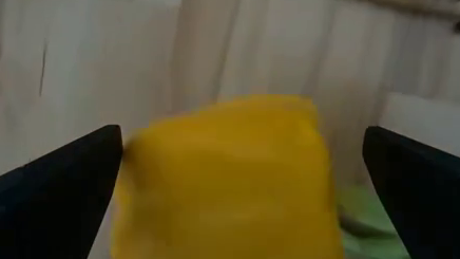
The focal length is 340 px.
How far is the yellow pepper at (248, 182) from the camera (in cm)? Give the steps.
Actual size ≈ 6.0 cm
Opposite edges: (116, 182), (333, 182)
Size in the image = 333 - 116 = 217 px
Distance from the camera = focal length * actual size / size in the image = 340 * 6.0 / 217 = 9.4 cm
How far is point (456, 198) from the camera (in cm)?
7.2
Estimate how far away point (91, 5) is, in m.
0.154
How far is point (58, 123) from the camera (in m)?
0.156
